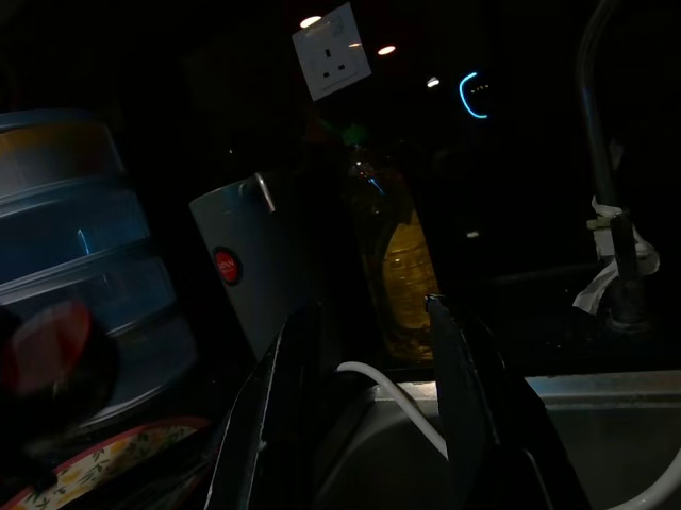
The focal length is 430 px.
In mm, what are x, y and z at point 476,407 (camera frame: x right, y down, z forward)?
(23, 28, 71)

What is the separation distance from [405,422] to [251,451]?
39.1 cm

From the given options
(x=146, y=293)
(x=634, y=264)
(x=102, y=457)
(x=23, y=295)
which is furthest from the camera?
(x=146, y=293)

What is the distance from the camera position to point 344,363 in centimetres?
48.7

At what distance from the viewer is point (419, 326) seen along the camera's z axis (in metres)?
0.468

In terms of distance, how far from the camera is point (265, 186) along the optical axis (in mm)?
354

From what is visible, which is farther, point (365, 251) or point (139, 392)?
point (139, 392)

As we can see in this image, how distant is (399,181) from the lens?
17.31 inches

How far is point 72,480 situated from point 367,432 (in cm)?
29.7

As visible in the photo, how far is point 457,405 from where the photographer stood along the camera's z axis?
0.082 m

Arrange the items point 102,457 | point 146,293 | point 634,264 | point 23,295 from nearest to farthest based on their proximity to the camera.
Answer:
point 634,264
point 102,457
point 23,295
point 146,293

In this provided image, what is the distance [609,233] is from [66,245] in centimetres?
61.7

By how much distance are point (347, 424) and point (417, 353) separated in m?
0.109

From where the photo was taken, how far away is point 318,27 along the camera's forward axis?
48.8 centimetres

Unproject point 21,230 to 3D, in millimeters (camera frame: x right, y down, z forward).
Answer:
(-400, -17, 527)

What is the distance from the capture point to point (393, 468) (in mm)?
406

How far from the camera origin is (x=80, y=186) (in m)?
0.560

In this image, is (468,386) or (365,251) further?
(365,251)

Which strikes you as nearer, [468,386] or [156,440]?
[468,386]

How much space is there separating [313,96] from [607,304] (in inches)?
15.24

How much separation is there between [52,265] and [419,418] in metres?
0.483

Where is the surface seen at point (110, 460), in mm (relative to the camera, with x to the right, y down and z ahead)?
(-241, 225, 435)

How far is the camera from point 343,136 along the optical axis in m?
0.451
